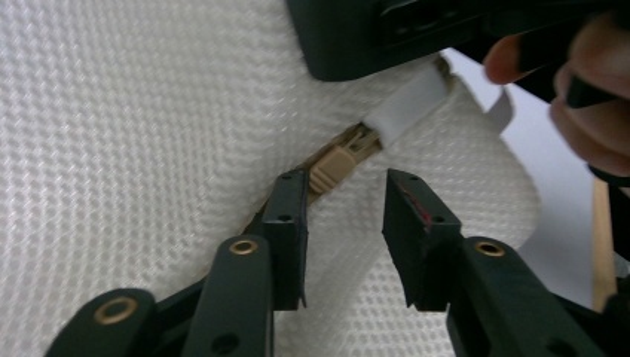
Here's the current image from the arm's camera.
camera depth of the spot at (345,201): 13.4 centimeters
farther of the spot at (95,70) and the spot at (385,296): The spot at (385,296)
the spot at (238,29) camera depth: 10.2 centimeters
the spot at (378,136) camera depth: 12.5 centimeters
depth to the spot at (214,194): 12.1 centimeters
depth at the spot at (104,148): 11.4 centimeters
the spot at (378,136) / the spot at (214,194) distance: 6.6 centimeters
